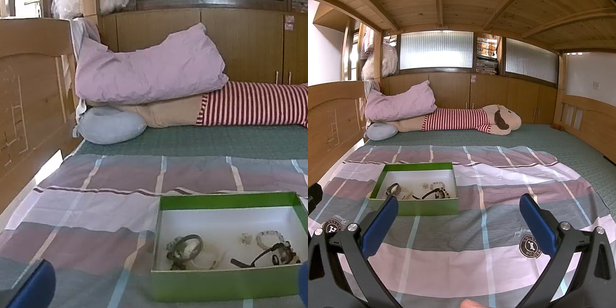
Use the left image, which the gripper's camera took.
the grey-blue cushion at (109,124) actual length (meters):
0.239
distant one of the striped plush toy at (271,108), the dark watch at (187,244):
striped plush toy
3D distance between the striped plush toy at (271,108) and the dark watch at (187,244) (meters):
0.794
farthest of the green box at (224,287) and the purple pillow at (149,69):
purple pillow
the grey-blue cushion at (109,124) camera distance (meters):
0.993
